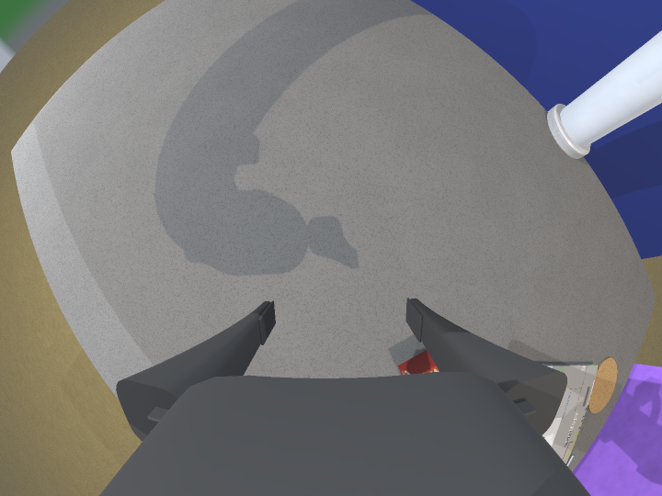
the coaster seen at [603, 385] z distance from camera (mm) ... 248
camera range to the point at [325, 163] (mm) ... 270
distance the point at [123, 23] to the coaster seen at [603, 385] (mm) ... 2794
